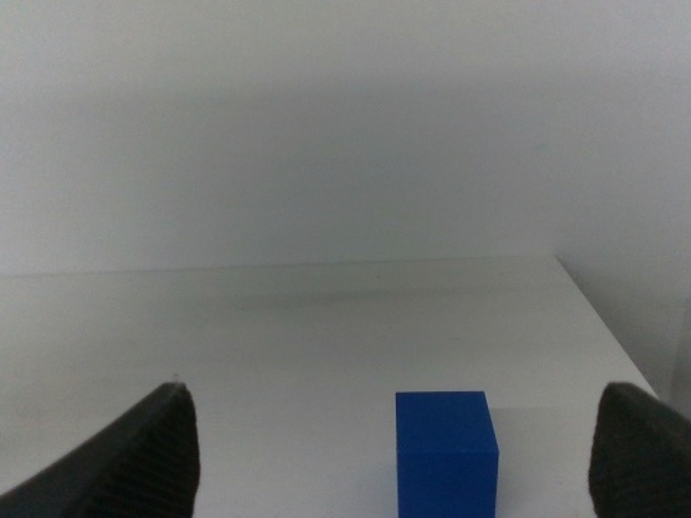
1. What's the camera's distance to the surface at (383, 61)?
23.1 in.
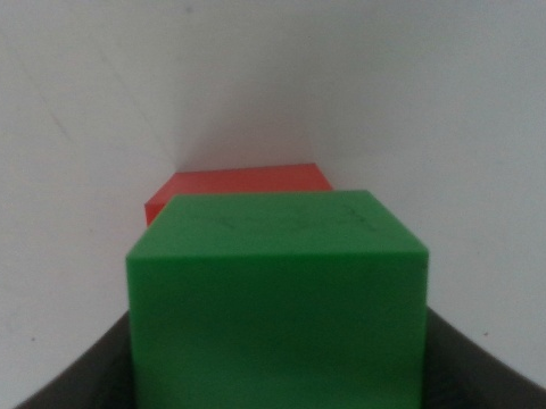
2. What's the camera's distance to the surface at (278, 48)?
6.7 in.
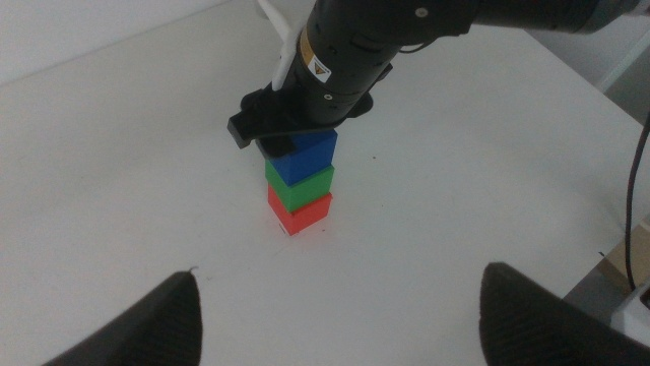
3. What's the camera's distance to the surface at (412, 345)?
18.2 in.
